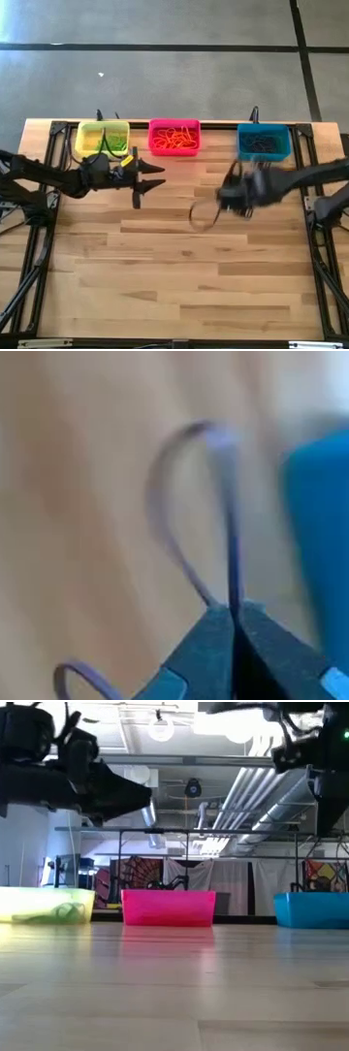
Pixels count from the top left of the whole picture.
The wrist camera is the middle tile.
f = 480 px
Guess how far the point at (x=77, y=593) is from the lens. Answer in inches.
9.4 in
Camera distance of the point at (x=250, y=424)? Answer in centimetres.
28.1 cm
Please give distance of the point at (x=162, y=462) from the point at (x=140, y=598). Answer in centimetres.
7.2 cm
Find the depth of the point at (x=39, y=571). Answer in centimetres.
22.8 cm
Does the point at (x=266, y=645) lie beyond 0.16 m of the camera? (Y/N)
N
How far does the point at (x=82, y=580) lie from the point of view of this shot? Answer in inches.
9.4 in
